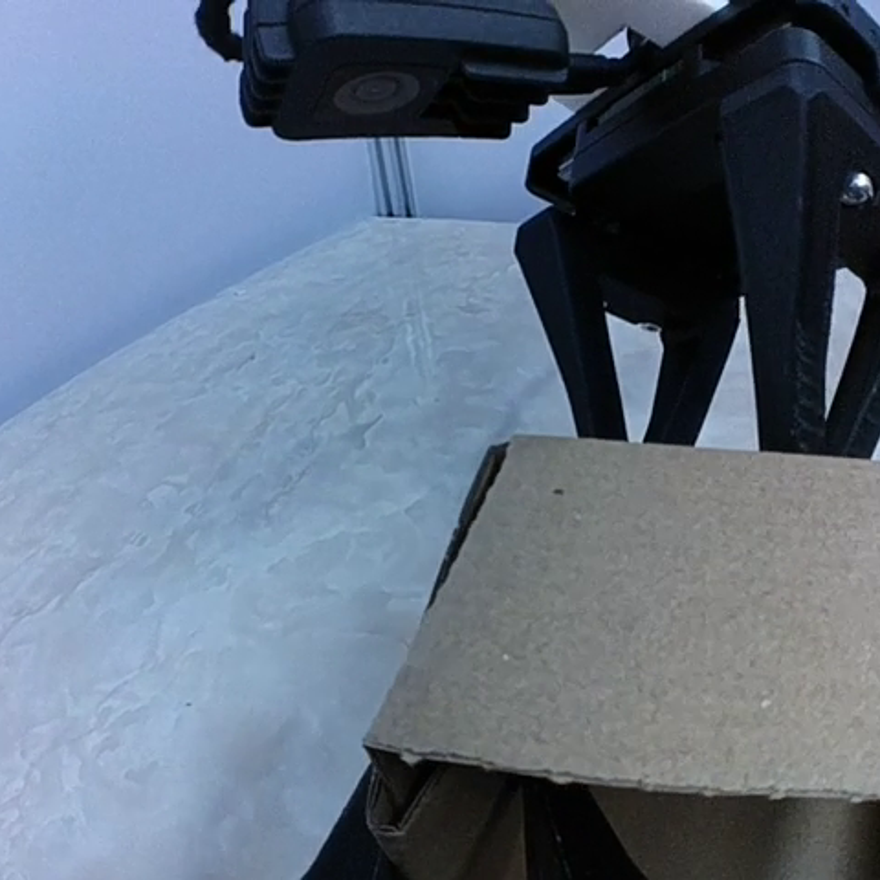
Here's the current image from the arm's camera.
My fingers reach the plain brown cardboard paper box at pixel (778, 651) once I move 3.3 cm to the right, 3.9 cm up and 1.7 cm back.
